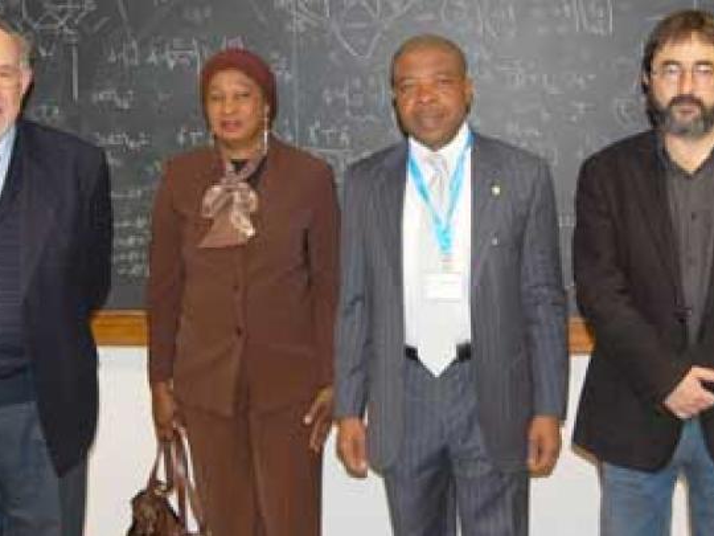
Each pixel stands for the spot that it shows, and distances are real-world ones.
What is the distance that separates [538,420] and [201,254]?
1029 mm

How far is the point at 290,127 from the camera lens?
3.68 meters

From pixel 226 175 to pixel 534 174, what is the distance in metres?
0.87

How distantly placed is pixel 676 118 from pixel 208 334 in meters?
1.37

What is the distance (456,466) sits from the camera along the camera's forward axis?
278 centimetres

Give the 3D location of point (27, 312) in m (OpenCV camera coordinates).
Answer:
(-0.82, 0.11, 2.63)

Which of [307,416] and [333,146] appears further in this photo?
[333,146]

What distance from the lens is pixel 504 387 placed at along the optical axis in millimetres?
2693

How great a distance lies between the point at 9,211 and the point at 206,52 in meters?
1.25

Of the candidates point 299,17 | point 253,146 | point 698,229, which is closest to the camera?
point 698,229

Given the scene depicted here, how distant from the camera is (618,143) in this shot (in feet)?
8.89

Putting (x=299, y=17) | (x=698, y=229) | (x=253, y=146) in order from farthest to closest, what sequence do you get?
(x=299, y=17), (x=253, y=146), (x=698, y=229)

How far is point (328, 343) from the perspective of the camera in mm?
3001

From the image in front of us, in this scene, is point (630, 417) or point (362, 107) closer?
point (630, 417)

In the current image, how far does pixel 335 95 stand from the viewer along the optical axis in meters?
3.63

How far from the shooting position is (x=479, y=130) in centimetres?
358

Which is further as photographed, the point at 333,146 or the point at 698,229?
the point at 333,146

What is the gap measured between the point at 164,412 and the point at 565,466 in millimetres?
1455

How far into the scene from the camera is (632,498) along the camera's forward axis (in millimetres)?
2656

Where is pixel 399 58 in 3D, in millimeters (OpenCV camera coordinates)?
(110, -536, 2744)

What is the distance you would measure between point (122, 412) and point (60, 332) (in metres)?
1.33

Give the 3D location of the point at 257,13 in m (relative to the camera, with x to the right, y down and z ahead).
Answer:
(-0.34, -0.86, 3.64)

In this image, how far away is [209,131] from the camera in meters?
3.75
